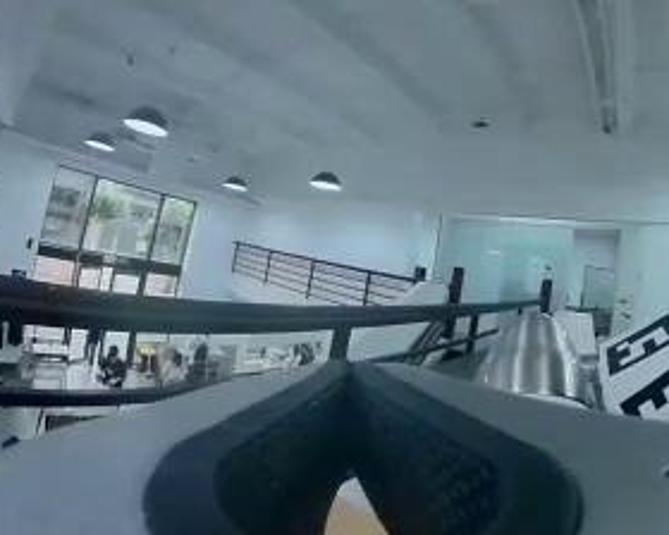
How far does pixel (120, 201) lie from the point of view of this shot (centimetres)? 669.8
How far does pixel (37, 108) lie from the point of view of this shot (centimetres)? 519.4
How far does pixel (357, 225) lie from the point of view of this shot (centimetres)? 654.9
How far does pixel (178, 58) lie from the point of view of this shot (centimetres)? 455.8
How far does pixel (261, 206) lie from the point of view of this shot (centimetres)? 733.6
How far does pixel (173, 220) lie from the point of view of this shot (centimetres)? 730.5
